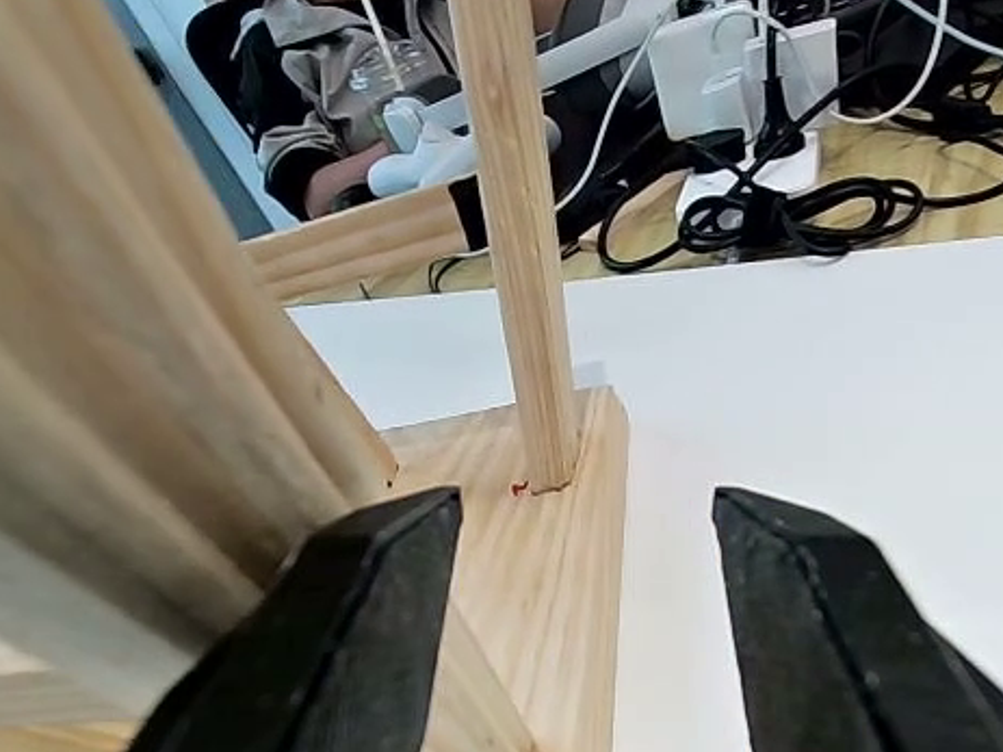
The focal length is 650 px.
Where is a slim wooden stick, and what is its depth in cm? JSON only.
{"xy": [501, 31], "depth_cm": 18.5}
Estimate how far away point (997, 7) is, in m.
0.549
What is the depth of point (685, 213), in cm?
42.0
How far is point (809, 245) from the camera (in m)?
0.378
